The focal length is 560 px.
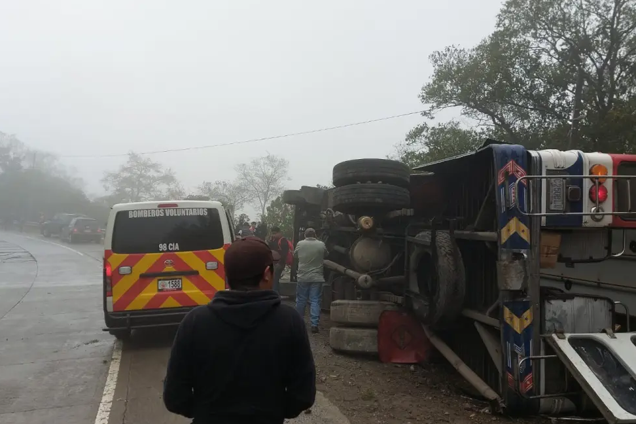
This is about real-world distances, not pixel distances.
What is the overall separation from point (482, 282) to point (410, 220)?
6.34 ft

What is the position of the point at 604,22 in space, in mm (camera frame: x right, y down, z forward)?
(11496, -7588, 22145)

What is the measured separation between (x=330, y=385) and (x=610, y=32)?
21839mm

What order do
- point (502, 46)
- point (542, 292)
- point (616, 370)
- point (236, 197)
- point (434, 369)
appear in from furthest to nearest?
point (236, 197)
point (502, 46)
point (434, 369)
point (542, 292)
point (616, 370)

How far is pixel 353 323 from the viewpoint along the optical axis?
23.8 ft

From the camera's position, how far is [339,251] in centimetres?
974

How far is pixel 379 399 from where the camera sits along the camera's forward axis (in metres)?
5.54

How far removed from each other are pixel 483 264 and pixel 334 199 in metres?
2.46

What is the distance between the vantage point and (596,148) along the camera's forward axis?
702 inches

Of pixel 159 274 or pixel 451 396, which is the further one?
pixel 159 274

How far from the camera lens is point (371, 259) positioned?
785 centimetres

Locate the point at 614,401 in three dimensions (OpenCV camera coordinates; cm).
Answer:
(222, 142, 421)

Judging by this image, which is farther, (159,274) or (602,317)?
(159,274)

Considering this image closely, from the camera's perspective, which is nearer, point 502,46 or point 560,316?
point 560,316

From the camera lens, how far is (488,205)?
219 inches

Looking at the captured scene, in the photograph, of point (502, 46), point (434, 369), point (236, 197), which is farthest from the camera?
point (236, 197)

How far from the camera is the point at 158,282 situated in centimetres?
777

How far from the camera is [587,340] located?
4.77 meters

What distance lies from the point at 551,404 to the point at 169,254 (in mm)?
5135

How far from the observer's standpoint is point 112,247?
7.67 metres

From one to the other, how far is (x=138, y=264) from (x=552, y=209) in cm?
533

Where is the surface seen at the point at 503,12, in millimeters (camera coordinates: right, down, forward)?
(7979, -8597, 23837)

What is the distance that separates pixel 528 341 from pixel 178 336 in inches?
136
